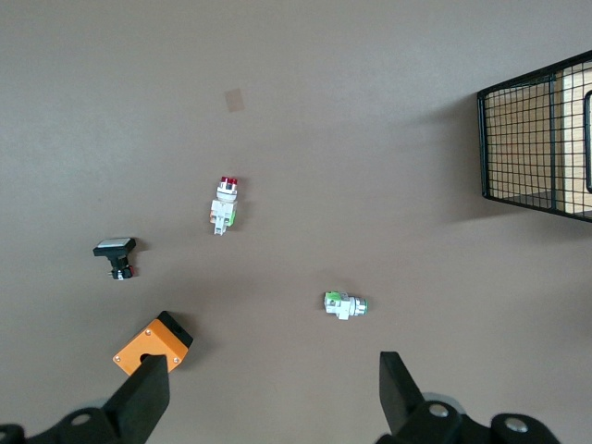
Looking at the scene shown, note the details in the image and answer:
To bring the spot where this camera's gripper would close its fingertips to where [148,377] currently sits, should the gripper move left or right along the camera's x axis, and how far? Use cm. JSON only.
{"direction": "left", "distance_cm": 4.5}

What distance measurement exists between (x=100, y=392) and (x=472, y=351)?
632mm

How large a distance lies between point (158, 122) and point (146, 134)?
0.025 metres

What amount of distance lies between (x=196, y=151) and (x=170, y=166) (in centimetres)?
4.6

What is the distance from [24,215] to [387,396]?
2.010 ft

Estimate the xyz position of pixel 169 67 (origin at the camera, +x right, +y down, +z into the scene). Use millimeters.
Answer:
(-182, -223, 502)

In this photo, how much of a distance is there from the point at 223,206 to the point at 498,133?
402 millimetres

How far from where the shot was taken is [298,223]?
0.550 meters

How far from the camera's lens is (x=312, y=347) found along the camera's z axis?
0.591 metres

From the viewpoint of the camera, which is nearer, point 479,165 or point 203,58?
point 203,58

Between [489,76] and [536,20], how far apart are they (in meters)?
0.093

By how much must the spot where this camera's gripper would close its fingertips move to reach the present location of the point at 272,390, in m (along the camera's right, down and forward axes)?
(-0.035, 0.218, 0.442)

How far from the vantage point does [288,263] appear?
1.845ft

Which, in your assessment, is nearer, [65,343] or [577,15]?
[577,15]

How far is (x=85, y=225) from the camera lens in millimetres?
546

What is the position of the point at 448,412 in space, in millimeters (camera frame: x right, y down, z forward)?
(43, 54, 103)

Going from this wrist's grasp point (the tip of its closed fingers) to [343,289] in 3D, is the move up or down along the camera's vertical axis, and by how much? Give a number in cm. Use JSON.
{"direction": "down", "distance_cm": 3.8}

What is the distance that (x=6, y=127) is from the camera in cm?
51.5

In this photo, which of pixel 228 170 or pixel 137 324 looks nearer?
pixel 228 170

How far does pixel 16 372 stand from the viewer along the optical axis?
0.594 m

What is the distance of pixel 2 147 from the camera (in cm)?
52.1

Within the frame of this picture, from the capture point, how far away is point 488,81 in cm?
51.1

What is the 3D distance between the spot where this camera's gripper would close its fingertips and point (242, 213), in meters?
0.397

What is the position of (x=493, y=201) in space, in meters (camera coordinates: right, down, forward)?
(0.297, -0.038, 0.543)

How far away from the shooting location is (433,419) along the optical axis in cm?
10.1
